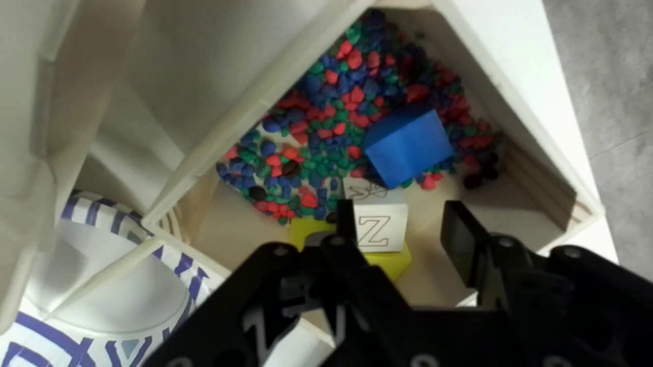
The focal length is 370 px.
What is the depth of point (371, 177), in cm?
19.8
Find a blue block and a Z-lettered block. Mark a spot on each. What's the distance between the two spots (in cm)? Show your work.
Blue block: at (406, 146), depth ≈ 17.3 cm
Z-lettered block: at (379, 203), depth ≈ 17.8 cm
Gap in the image plane ≈ 2.9 cm
Depth gap = 17.8 − 17.3 = 0.5 cm
Total distance = √(gap in the image plane² + depth gap²) = √(2.9² + 0.5²) = 2.9 cm
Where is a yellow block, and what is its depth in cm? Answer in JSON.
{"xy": [393, 261], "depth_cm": 19.6}
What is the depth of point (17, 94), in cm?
12.6
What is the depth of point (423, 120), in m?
0.167
